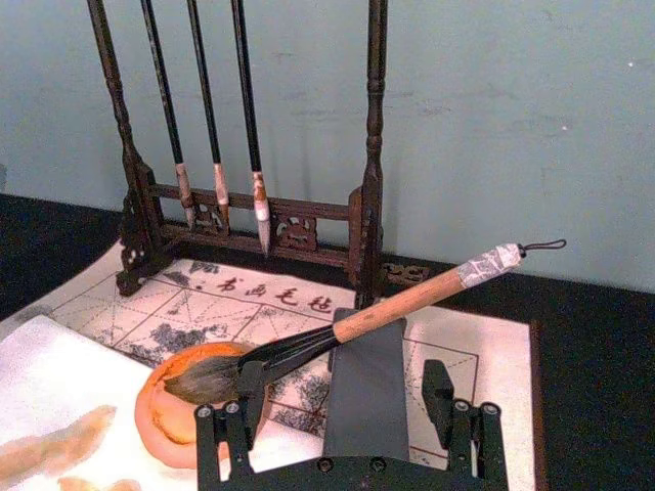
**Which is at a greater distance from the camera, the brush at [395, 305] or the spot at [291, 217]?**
The spot at [291, 217].

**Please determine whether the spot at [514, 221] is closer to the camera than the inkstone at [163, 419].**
No.

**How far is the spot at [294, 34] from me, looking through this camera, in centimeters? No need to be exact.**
42 centimeters.

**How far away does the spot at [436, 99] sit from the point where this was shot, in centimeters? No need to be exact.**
39 centimeters.

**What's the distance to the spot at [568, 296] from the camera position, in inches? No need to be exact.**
16 inches.

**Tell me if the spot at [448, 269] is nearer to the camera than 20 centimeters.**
No.

